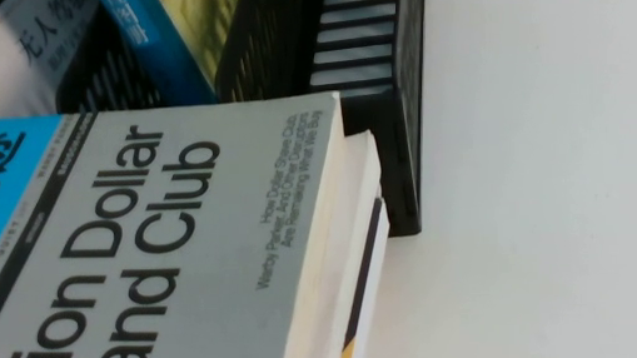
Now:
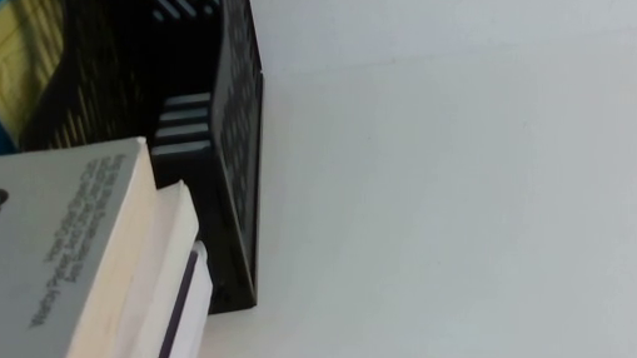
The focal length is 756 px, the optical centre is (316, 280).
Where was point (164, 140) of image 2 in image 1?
[326, 46]
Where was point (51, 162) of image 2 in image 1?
[254, 114]
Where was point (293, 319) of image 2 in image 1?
[457, 248]
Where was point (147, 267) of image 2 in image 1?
[342, 221]
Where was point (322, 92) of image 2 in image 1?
out of view
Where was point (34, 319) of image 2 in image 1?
[259, 282]
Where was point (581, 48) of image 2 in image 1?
out of view
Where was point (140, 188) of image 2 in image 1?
[335, 145]
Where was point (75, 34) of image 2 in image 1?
out of view
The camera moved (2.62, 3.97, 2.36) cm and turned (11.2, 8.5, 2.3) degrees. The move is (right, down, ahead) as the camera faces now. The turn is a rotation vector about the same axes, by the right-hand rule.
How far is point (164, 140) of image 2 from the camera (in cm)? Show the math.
Match in image 1: (326, 46)
Lens distortion: small
Without the rotation = (326, 46) rotated by (-11.2, -8.5, -2.3) degrees = (208, 201)
Parallax in y = 201 − 140 = 61 px
Pixels from centre = 201 − 280 = -79 px
Depth = (focal length × move down − pixels from centre × move ahead) ÷ parallax = (756 × 3.97 − (-79) × 2.36) ÷ 61 = (3001.32 − (-186.44)) ÷ 61 = 3187.76 ÷ 61 = 52.3 cm
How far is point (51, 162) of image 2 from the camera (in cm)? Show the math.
Match in image 1: (254, 114)
Lens distortion: small
Without the rotation = (254, 114) rotated by (-11.2, -8.5, -2.3) degrees = (138, 267)
Parallax in y = 267 − 162 = 105 px
Pixels from centre = 267 − 280 = -13 px
Depth = (focal length × move down − pixels from centre × move ahead) ÷ parallax = (756 × 3.97 − (-13) × 2.36) ÷ 105 = (3001.32 − (-30.68)) ÷ 105 = 3032 ÷ 105 = 28.9 cm
